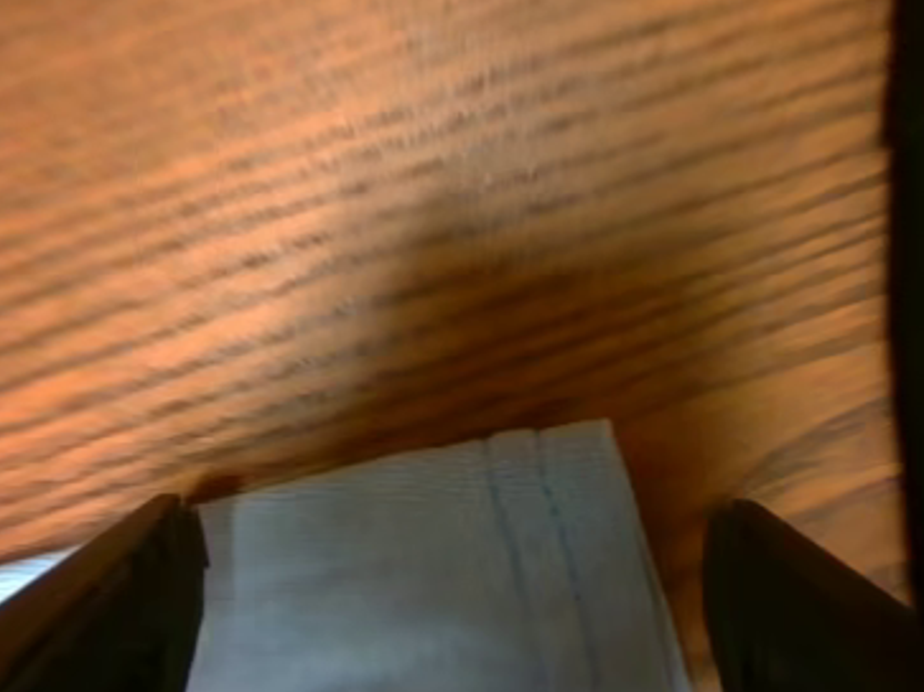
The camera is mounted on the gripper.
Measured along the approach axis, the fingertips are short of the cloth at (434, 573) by 0.007 m.
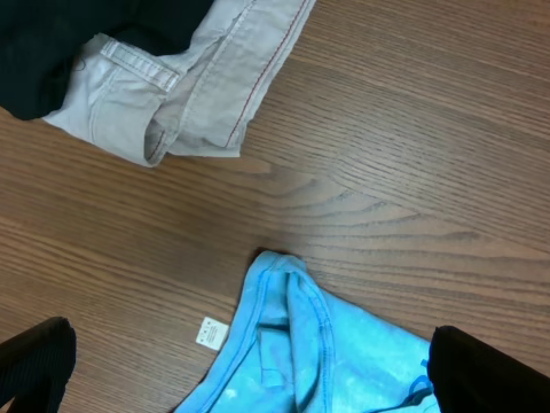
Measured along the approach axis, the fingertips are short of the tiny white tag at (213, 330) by 0.180 m.
